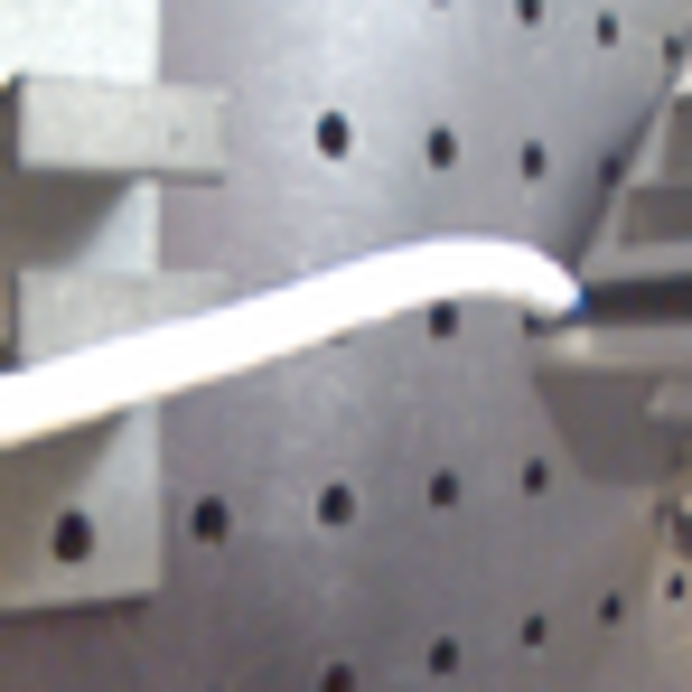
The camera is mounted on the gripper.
the spot at 490,360 z distance from camera: 19.1 centimeters.
relative depth the spot at 219,219 wrt the spot at 4,500: 2.3 centimeters.
straight-line distance the spot at 519,556 to the spot at 4,500: 10.5 centimeters.
